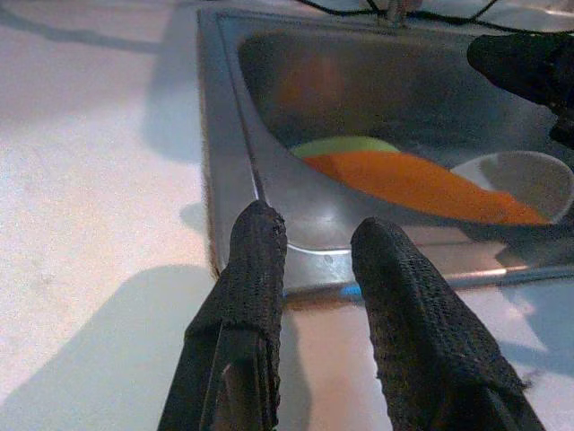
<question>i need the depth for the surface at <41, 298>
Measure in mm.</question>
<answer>117 mm</answer>
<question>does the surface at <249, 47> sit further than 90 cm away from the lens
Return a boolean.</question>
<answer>false</answer>
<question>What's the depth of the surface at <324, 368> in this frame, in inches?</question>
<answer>4.3 in</answer>
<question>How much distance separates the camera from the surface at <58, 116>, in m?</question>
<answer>0.202 m</answer>
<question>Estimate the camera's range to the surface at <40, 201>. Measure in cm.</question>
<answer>15.0 cm</answer>
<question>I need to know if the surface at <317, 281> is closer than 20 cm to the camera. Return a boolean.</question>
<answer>true</answer>
